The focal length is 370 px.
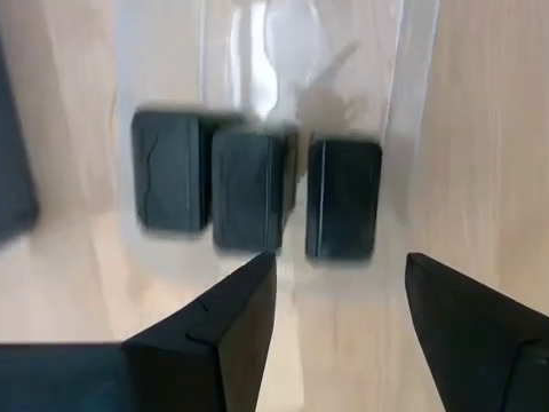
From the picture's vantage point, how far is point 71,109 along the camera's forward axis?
253 mm

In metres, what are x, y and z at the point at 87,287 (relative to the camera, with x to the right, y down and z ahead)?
(-0.136, 0.060, 0.282)

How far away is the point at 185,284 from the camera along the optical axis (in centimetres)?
27.2

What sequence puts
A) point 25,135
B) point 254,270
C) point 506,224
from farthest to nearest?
point 25,135
point 506,224
point 254,270

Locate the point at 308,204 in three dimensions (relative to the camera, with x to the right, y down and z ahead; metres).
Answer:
(0.015, -0.001, 0.161)

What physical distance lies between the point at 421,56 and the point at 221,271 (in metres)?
0.19

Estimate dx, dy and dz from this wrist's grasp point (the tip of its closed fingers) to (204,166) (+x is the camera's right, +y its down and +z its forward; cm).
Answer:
(-5.0, -3.7, 5.7)

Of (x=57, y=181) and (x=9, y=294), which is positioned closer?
(x=57, y=181)

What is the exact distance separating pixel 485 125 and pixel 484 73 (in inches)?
1.22

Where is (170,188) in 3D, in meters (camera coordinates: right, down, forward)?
(-0.045, -0.008, 0.166)

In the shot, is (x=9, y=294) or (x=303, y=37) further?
(x=9, y=294)

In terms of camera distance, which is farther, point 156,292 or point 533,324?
point 156,292

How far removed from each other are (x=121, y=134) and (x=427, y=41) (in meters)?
0.20

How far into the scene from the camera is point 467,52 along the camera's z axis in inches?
8.44

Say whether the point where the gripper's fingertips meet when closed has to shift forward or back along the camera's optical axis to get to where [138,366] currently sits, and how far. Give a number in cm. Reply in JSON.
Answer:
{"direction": "back", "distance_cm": 6.6}

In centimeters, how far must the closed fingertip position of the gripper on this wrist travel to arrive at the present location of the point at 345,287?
15.7

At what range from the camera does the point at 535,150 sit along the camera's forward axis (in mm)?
221

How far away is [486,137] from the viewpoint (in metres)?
0.22

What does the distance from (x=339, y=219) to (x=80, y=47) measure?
7.92 inches

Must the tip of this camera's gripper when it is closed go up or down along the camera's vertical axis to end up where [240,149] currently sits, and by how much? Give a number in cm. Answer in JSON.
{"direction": "up", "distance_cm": 4.4}

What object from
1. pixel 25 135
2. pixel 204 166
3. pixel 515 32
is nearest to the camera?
pixel 204 166

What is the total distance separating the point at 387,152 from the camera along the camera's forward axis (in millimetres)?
234

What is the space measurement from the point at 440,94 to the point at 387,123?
0.121 ft

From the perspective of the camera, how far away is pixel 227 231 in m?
0.17

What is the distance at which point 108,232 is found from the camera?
0.885 ft

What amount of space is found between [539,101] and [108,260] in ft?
1.01

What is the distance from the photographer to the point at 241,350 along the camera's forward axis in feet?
0.24
